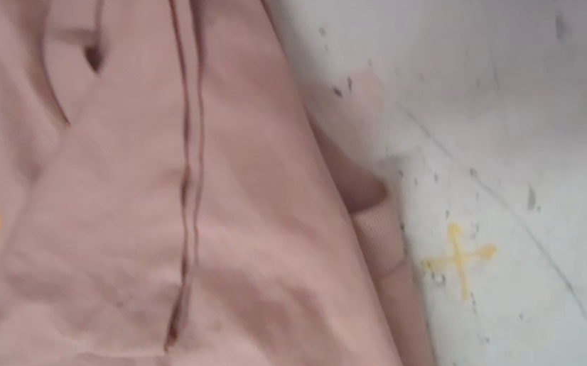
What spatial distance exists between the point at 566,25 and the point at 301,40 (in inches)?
3.63

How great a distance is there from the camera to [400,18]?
173 mm

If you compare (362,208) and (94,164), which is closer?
(362,208)

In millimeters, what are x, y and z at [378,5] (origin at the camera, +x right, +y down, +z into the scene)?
(31, -60, 175)

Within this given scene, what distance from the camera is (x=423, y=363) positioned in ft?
0.58

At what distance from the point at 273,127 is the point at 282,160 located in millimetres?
13

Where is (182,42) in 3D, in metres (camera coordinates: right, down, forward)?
(-0.043, -0.051, 0.193)

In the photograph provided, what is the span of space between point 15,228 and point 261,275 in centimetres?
11.6

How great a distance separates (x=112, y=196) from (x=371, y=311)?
4.56 inches

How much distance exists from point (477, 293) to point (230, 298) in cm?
9.6

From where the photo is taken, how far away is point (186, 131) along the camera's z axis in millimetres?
194

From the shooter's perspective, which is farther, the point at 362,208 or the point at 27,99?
the point at 27,99

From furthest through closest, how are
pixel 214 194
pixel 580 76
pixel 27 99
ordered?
pixel 27 99, pixel 214 194, pixel 580 76

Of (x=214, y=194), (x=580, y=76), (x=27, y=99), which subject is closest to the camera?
(x=580, y=76)

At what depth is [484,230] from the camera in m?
0.17

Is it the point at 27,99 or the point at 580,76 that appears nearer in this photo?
the point at 580,76

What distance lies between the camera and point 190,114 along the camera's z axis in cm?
19.4

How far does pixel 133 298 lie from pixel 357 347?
96 millimetres

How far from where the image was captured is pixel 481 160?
0.556ft

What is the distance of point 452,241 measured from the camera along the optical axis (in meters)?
0.17

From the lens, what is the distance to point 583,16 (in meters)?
0.16

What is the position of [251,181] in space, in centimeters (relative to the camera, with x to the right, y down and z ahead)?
(-1.6, 0.0, 18.9)

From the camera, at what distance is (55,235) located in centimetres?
21.4
